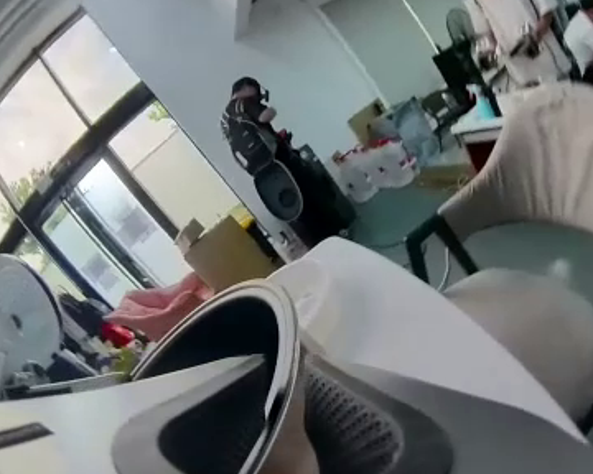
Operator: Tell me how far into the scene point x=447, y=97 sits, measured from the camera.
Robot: 3017 millimeters.
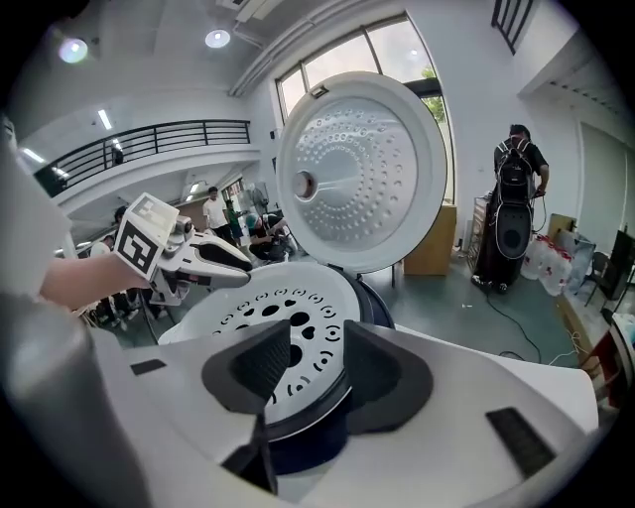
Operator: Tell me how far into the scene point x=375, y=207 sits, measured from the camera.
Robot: 168 millimeters.
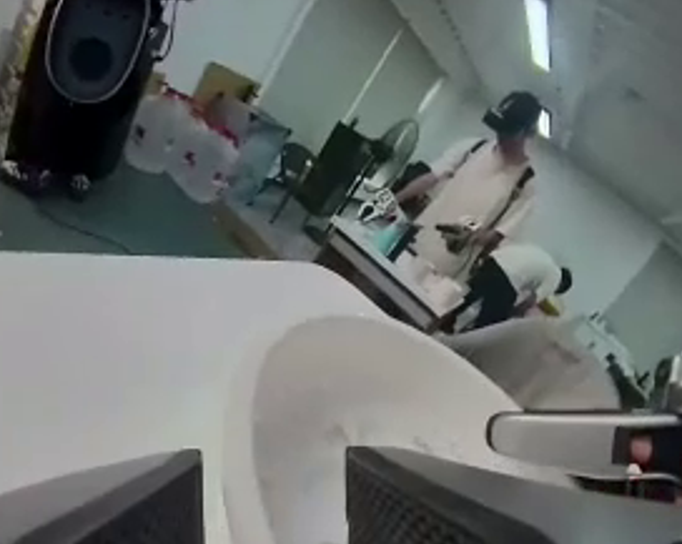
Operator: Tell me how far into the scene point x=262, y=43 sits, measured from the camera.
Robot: 2899 millimeters.
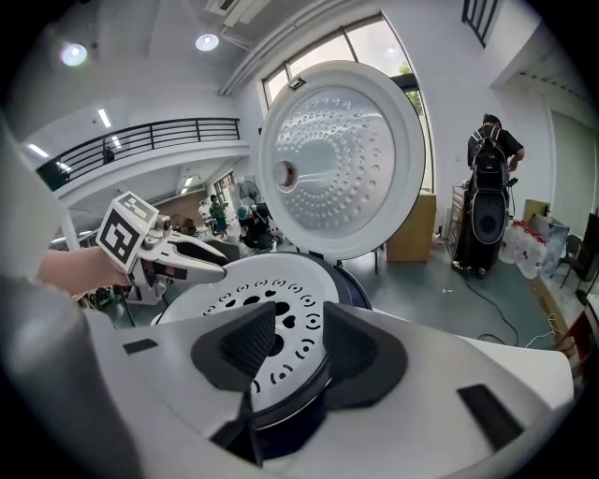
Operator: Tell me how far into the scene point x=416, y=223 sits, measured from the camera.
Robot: 1310 millimeters.
